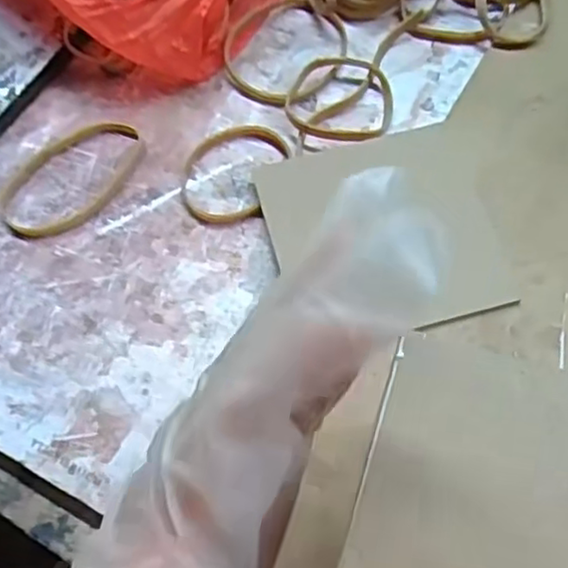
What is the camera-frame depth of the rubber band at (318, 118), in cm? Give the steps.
Edge pixels: (283, 106), (393, 106)
Physical span across the line of sight ≈ 6.0 cm
Span in pixels = 393 - 283 = 110 px
Focal length ≈ 670 px
Depth = focal length · physical span / span in pixels = 670 · 6.0 / 110 = 36.5 cm
